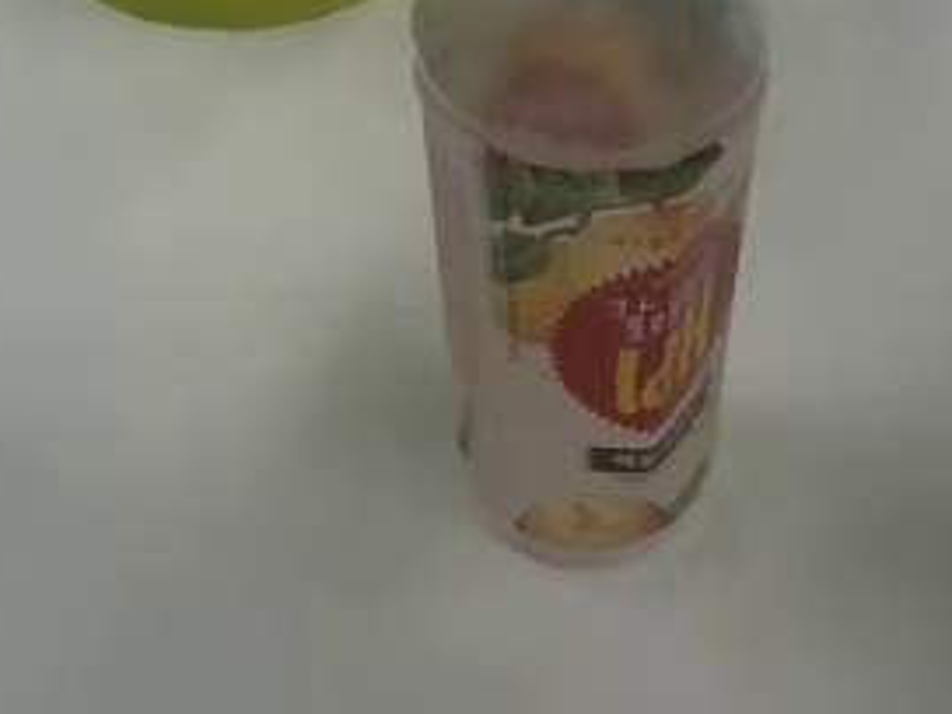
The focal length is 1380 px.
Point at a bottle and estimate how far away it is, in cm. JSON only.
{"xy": [586, 61], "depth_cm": 23.2}
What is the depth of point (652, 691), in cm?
33.4
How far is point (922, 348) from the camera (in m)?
0.399
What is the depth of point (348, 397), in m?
0.386
